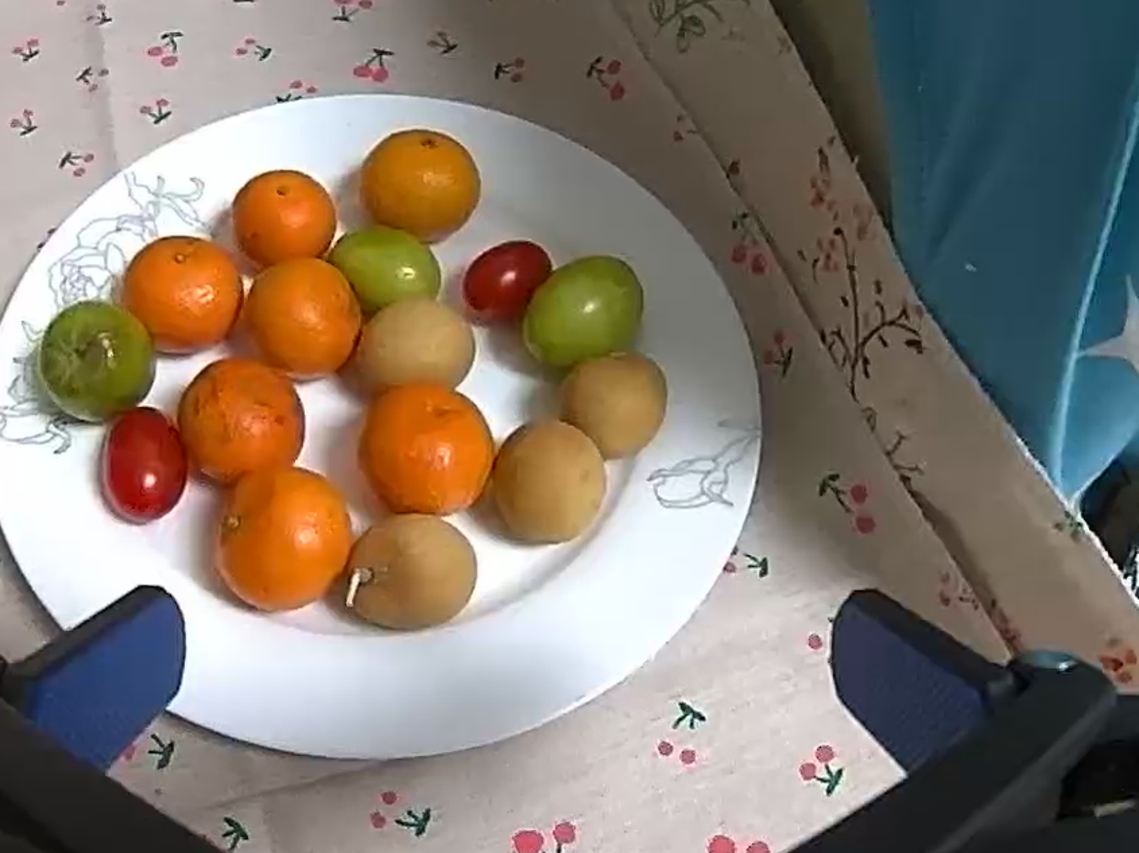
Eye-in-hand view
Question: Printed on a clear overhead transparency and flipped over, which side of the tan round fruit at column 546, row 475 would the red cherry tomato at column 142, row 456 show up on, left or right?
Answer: Right.

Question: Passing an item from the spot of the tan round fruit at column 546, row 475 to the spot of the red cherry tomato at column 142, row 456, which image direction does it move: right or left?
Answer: Left.

